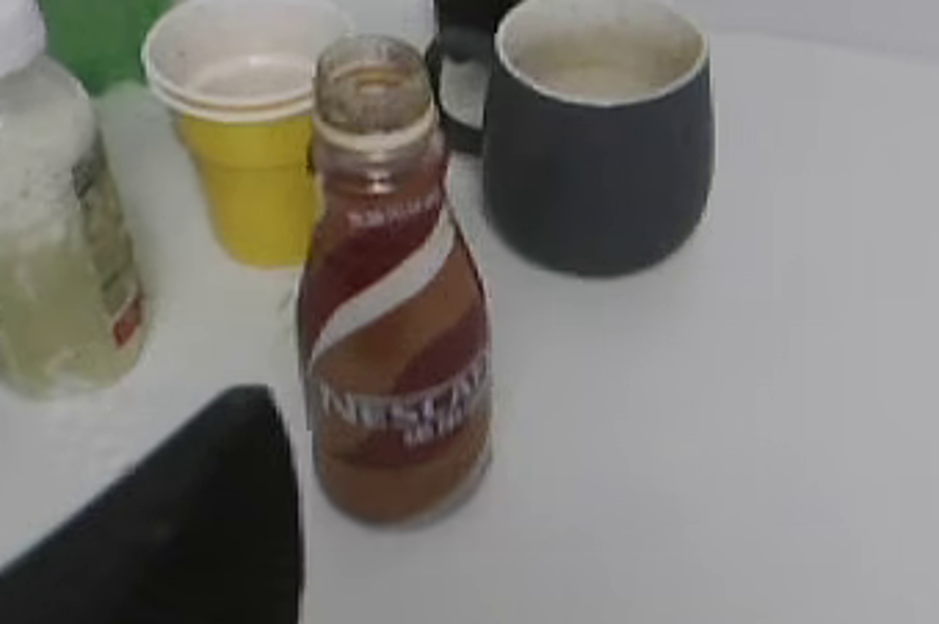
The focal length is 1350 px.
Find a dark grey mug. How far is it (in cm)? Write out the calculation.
Pixel: (631, 117)
Endpoints: (484, 131), (713, 131)
Apparent span = 713 − 484 = 229 px
Actual span ≈ 8.4 cm
Depth = focal length × actual span / apparent span = 1350 × 8.4 / 229 = 49.5 cm
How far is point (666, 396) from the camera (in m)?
0.468
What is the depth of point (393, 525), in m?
0.421
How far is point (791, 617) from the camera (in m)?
0.407
